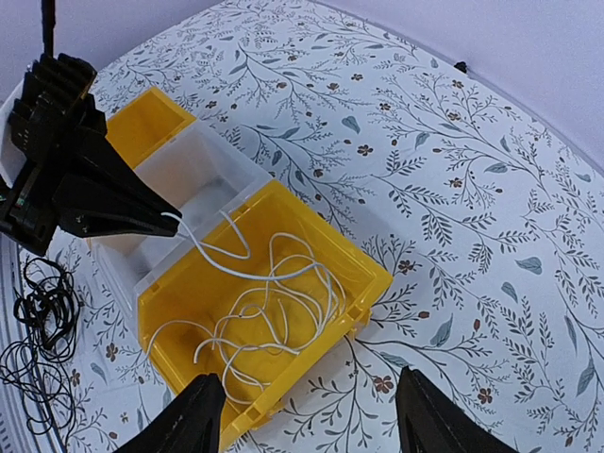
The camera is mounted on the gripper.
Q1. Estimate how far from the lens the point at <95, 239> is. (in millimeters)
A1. 280

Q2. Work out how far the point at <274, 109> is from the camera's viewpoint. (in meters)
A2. 0.407

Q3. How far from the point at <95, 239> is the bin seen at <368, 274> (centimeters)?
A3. 26.4

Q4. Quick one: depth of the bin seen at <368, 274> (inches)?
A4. 8.0

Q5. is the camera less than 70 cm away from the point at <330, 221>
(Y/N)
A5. Y

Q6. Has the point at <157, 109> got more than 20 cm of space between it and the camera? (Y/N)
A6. Y

